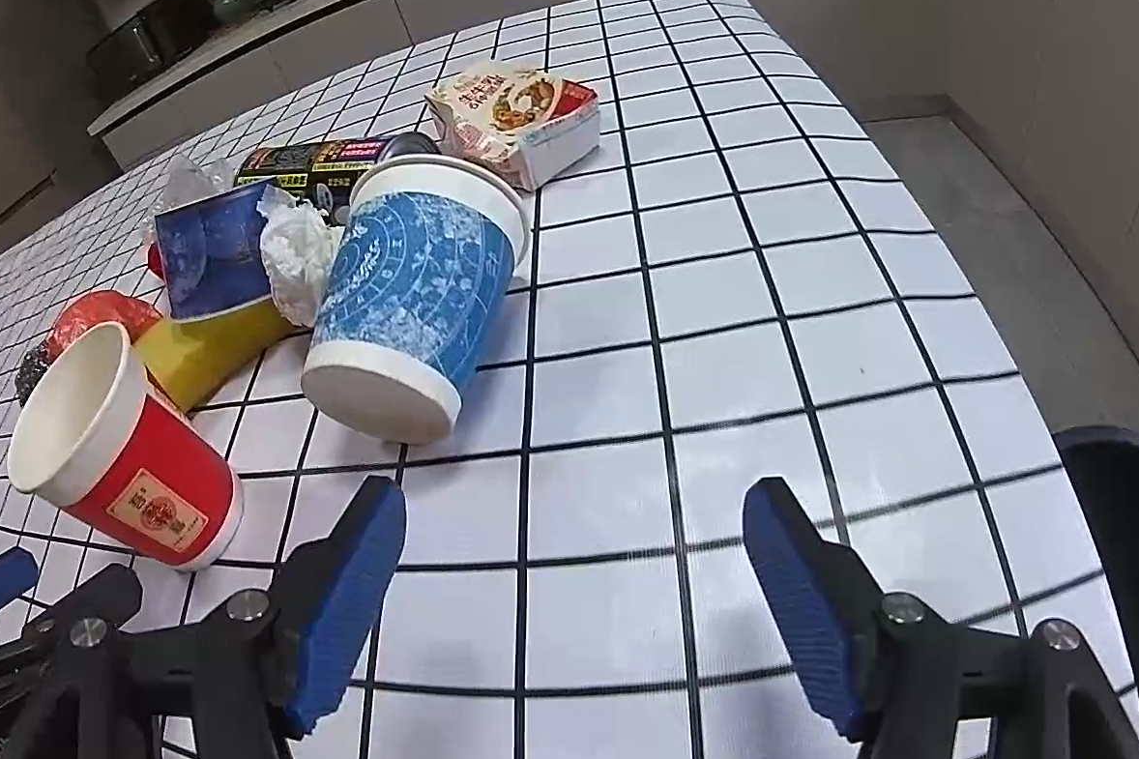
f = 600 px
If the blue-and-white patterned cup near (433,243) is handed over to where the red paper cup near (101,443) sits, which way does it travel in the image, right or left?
Left
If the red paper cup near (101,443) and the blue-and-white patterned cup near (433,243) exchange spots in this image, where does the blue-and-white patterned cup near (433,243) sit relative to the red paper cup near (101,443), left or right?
Left
